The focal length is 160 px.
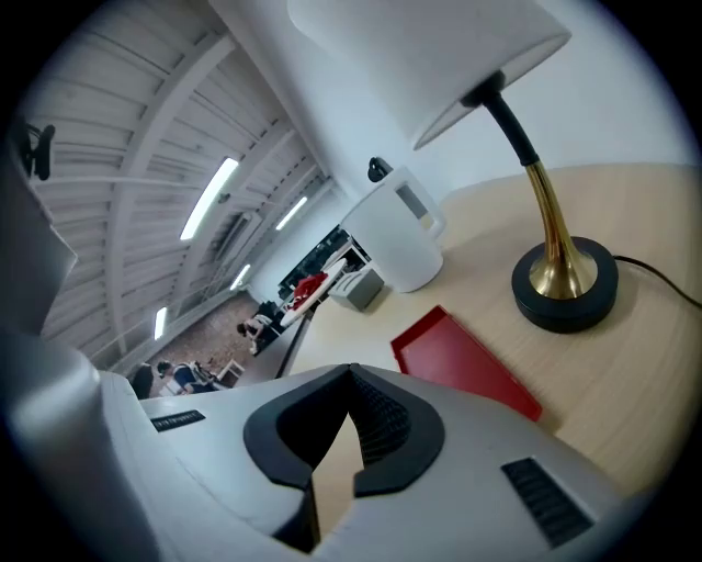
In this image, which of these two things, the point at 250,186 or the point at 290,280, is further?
the point at 290,280

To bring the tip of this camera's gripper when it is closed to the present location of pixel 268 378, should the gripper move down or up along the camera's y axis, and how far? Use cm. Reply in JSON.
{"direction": "down", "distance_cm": 37.9}

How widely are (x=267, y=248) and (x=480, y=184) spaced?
18.463ft

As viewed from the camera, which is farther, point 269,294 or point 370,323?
point 269,294

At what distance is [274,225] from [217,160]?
312.3 centimetres

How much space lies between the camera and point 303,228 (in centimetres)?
497.0

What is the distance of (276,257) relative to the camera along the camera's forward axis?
5146 millimetres

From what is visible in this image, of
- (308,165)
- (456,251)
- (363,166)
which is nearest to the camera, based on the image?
(456,251)

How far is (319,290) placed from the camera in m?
1.528

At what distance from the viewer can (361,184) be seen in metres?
2.645

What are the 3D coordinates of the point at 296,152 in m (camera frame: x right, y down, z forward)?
(-1.249, -3.023, 3.113)

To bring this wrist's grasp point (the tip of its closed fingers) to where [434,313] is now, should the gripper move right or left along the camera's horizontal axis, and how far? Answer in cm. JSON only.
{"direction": "right", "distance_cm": 14.2}

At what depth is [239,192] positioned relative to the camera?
2.375m

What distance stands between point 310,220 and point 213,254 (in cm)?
299.2

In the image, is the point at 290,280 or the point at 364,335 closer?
the point at 364,335

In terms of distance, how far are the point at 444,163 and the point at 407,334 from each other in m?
0.921

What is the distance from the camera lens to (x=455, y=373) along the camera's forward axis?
0.544ft

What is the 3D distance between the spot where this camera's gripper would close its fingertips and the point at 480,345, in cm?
17.0

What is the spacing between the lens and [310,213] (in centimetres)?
486.2

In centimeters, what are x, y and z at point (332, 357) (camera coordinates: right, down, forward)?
(-4.9, 19.6, 41.9)

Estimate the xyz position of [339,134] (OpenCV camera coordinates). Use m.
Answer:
(-0.130, -1.651, 1.464)

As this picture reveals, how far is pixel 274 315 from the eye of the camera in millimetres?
3901

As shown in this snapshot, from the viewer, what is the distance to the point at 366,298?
49.1 cm

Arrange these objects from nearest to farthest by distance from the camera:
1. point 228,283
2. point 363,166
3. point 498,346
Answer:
point 498,346 < point 363,166 < point 228,283

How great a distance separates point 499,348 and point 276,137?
11.084ft

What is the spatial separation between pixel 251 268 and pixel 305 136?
14.387 feet

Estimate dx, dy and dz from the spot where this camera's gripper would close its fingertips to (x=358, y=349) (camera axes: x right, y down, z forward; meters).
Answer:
(0.023, 0.096, 0.254)
